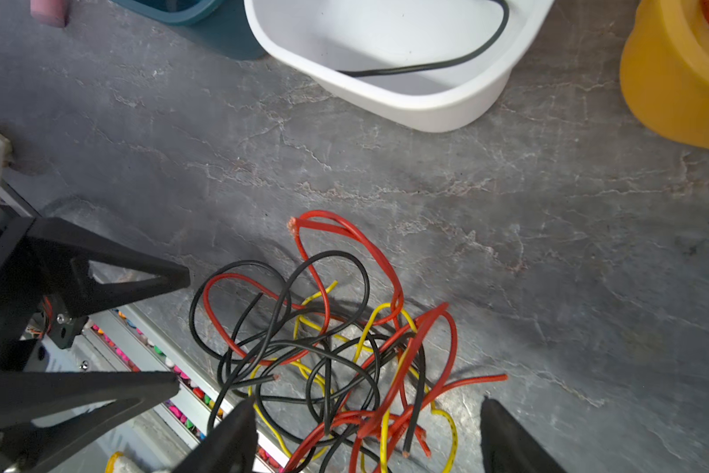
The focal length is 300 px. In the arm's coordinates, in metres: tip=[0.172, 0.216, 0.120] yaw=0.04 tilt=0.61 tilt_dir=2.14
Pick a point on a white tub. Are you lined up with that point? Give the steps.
White tub: pixel (325, 31)
Where the gripper would land if lowered straight down: (410, 348)
Offset right in the picture ~ -0.065 m
Offset up in the picture ~ 0.205 m
Picture right, in the arm's axes = (cos(yaw), sin(yaw)) = (cos(0.04), sin(0.04)) = (0.999, 0.040)
Picture up, in the arm's axes = (-sin(yaw), cos(yaw)) = (-0.040, 0.999)
Move = offset right * picture right + offset up * picture up = -0.065 * (0.999, 0.040) + 0.205 * (-0.040, 0.999) = (-0.073, 0.202) m
Target = tip + move = (0.172, 0.216) + (-0.073, 0.202) = (0.099, 0.418) m
Distance to move = sqrt((-0.073)**2 + 0.202**2) = 0.215 m
Lined up (within 0.02 m)? 0.215 >= 0.02, so no
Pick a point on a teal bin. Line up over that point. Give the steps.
Teal bin: pixel (204, 15)
Where the gripper would land if lowered straight down: (410, 348)
Offset right in the picture ~ -0.118 m
Offset up in the picture ~ 0.187 m
Picture right, in the arm's axes = (cos(yaw), sin(yaw)) = (cos(0.04), sin(0.04)) = (0.999, 0.040)
Picture up, in the arm's axes = (-sin(yaw), cos(yaw)) = (-0.040, 0.999)
Move = offset right * picture right + offset up * picture up = -0.118 * (0.999, 0.040) + 0.187 * (-0.040, 0.999) = (-0.125, 0.182) m
Target = tip + move = (0.172, 0.216) + (-0.125, 0.182) = (0.047, 0.398) m
Distance to move = sqrt((-0.125)**2 + 0.182**2) = 0.221 m
Lined up already (within 0.02 m)? 0.221 >= 0.02, so no
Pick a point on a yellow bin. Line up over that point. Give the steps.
Yellow bin: pixel (703, 83)
Where the gripper would land if lowered straight down: (410, 348)
Offset right in the picture ~ 0.112 m
Offset up in the picture ~ 0.104 m
Picture right, in the arm's axes = (cos(yaw), sin(yaw)) = (cos(0.04), sin(0.04)) = (0.999, 0.040)
Picture up, in the arm's axes = (-sin(yaw), cos(yaw)) = (-0.040, 0.999)
Move = offset right * picture right + offset up * picture up = 0.112 * (0.999, 0.040) + 0.104 * (-0.040, 0.999) = (0.108, 0.108) m
Target = tip + move = (0.172, 0.216) + (0.108, 0.108) = (0.280, 0.324) m
Distance to move = sqrt(0.108**2 + 0.108**2) = 0.153 m
Lined up already (within 0.02 m)? 0.153 >= 0.02, so no
